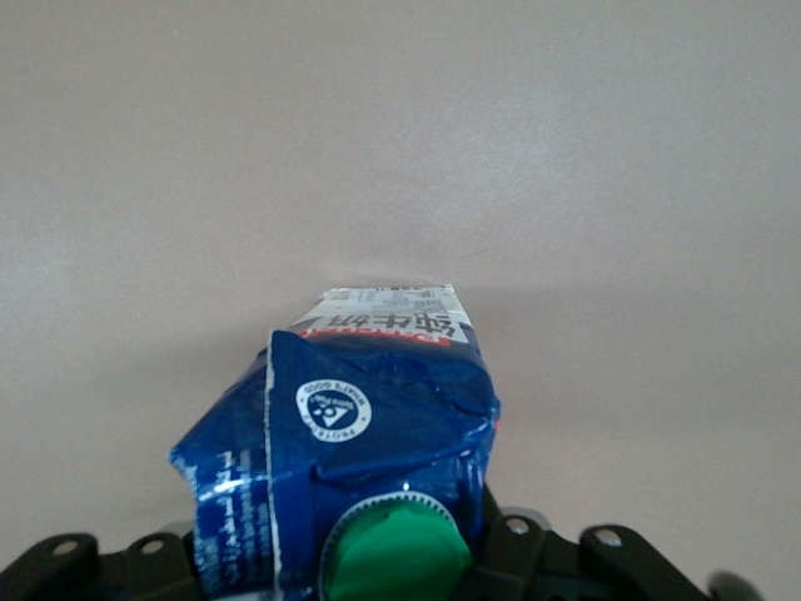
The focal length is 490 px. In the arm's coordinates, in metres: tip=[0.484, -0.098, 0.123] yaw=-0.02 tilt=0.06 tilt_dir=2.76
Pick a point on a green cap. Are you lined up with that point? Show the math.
Green cap: pixel (398, 551)
Going straight down, the gripper lands at: (396, 382)
Offset right in the picture: about 0.013 m
Offset up in the picture: about 0.016 m (measured parallel to the ground, though from here the point appears below the landing spot)
Picture right, in the arm's axes = (cos(yaw), sin(yaw)) = (cos(-0.02), sin(-0.02)) = (1.000, -0.020)
Picture up, in the arm's axes = (-sin(yaw), cos(yaw)) = (0.020, 1.000)
Move = offset right * picture right + offset up * picture up = 0.013 * (1.000, -0.020) + 0.016 * (0.020, 1.000) = (0.013, 0.016) m
Goal = tip + move = (0.484, -0.098) + (0.013, 0.016) = (0.497, -0.082) m
Length of the move = sqrt(0.013^2 + 0.016^2) = 0.021 m
Lined up (within 0.02 m)? 0.021 >= 0.02, so no
